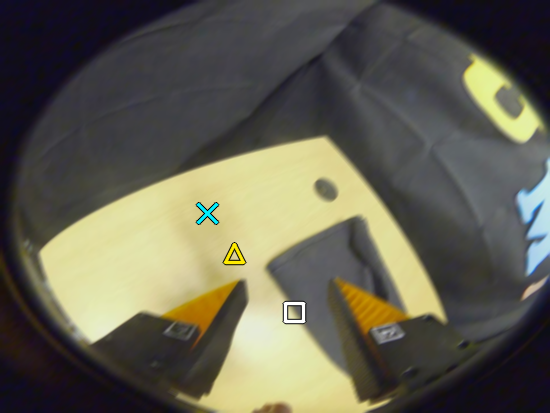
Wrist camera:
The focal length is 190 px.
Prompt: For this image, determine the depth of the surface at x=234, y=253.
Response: Maybe 24.6 cm.

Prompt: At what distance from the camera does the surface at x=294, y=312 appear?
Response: Looks like 23.2 cm.

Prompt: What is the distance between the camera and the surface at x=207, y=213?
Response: Close to 26.0 cm.

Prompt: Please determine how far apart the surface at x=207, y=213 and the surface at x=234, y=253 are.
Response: Straight line: 7.8 cm.

